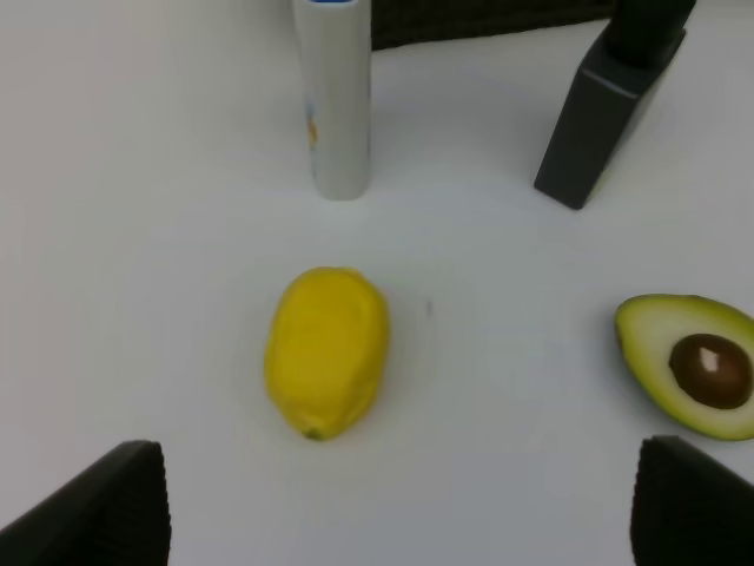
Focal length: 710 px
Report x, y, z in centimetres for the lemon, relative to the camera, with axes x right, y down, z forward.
[-2.5, 2.8, 32.1]
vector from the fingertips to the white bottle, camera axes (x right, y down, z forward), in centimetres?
[-2.7, -12.0, 21.4]
